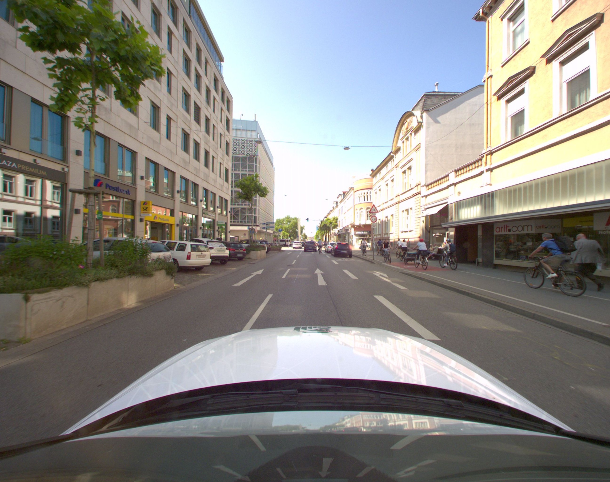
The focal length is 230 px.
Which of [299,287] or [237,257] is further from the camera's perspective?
[237,257]

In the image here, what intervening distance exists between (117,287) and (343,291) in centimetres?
581

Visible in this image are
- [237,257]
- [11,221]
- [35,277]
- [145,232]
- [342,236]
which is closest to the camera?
[35,277]

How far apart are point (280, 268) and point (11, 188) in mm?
39785

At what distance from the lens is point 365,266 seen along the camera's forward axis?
14.9m

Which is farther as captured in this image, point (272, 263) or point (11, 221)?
point (11, 221)

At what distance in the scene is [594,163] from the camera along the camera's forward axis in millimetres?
8069

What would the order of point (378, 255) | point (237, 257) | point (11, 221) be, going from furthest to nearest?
point (11, 221), point (378, 255), point (237, 257)

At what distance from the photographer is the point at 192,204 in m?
26.1

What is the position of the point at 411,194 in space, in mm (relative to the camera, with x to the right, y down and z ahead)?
(10272, -4492, 22869)

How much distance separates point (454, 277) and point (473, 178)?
806cm

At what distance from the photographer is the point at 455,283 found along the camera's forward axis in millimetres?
8324

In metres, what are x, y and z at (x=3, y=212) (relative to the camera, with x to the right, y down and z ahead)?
(-37.03, -3.22, 27.65)

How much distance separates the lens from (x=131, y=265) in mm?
5833

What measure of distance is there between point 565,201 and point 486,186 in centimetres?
437

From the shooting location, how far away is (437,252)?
18306 millimetres

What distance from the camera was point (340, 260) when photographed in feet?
60.3

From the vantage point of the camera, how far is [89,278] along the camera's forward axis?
15.1 feet

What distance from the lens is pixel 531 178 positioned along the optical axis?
10211 mm

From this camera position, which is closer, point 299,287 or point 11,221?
point 299,287

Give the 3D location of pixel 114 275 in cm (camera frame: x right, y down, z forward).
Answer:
(-441, 81, 516)

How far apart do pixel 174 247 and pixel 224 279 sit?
321 cm

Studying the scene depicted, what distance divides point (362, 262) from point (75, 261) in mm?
15809
